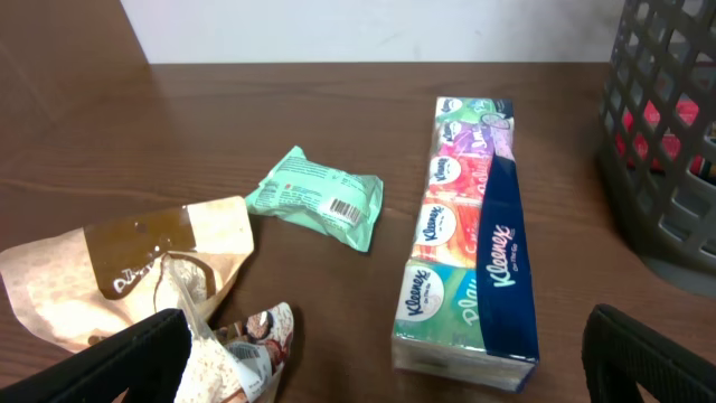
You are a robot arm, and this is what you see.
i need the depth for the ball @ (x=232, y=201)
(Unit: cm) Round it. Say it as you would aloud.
Not visible.
